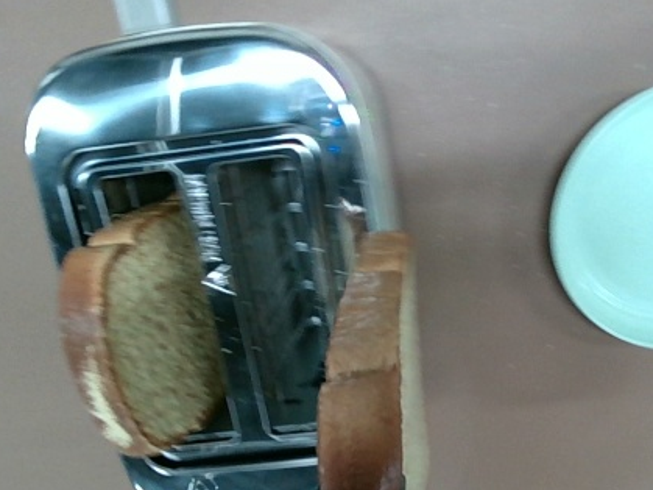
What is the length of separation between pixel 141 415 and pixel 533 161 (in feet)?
1.027

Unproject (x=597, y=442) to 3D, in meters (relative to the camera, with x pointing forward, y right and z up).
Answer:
(0.482, 0.230, -0.168)

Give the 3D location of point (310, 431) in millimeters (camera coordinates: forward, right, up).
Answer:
(306, -8, -95)

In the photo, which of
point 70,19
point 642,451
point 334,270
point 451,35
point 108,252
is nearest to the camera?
point 108,252

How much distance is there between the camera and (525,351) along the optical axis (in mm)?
469

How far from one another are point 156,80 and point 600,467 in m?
0.460

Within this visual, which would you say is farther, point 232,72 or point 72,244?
point 72,244

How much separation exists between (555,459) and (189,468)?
328 millimetres

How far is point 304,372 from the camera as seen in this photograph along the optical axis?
0.302 m

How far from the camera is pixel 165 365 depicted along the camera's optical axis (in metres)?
0.284

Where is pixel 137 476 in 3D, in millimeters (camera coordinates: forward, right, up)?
(319, -97, -120)

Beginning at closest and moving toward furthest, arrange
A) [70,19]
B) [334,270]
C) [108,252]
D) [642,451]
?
[108,252], [334,270], [70,19], [642,451]

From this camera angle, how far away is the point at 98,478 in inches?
21.54

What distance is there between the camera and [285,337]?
301 mm

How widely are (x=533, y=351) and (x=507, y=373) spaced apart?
0.093 ft

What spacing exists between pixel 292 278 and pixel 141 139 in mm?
90

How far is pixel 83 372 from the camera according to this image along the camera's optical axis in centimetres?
24.7

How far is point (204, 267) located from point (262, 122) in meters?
0.072

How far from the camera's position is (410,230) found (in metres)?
0.454

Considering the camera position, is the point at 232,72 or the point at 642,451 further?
the point at 642,451

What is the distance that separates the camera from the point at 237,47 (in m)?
0.257

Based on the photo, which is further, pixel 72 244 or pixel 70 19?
pixel 70 19

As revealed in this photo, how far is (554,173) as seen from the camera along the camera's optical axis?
16.91 inches
